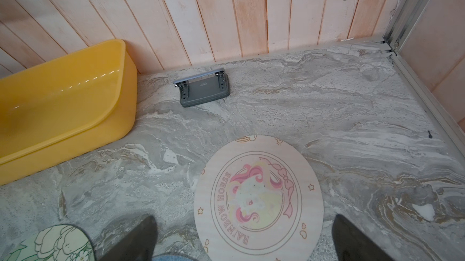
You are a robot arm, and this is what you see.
Estimate the left/right move needed to align the gripper with the Rainbow Horse coaster at pixel (259, 208).
=> right: 1.5 cm
sideways + vertical offset from gripper axis to the green flower coaster at pixel (54, 256)
[1] left: 28.0 cm, down: 18.7 cm [2] right: 28.0 cm, down: 18.7 cm [3] left: 28.0 cm, up: 18.7 cm [4] right: 28.0 cm, up: 18.7 cm
=> 1
What is the projected distance from the fingertips to the green flower coaster at pixel (54, 256) along the approach direction?
[1] 8.6 cm [2] 1.9 cm [3] 18.2 cm [4] 4.1 cm
=> 1
How far must the end effector move forward until its tips are level with the Rainbow Horse coaster at pixel (259, 208)?
[1] 21.8 cm [2] 5.6 cm [3] 43.2 cm [4] 11.0 cm
=> 4
